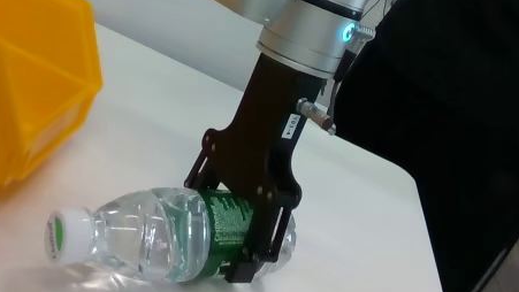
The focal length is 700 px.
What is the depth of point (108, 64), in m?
0.75
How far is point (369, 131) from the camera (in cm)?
109.0
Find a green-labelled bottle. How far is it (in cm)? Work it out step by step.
Position in the image: (159, 237)
Edge pixels: (46, 226), (243, 239)
Apparent span = sqrt((243 - 46)^2 + (239 - 226)^2) = 197 px
Physical span: about 13.0 cm
Distance = focal length * physical span / apparent span = 700 * 13.0 / 197 = 46.2 cm
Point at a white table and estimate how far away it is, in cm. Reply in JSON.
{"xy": [364, 232], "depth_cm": 64.7}
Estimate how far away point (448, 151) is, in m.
1.03
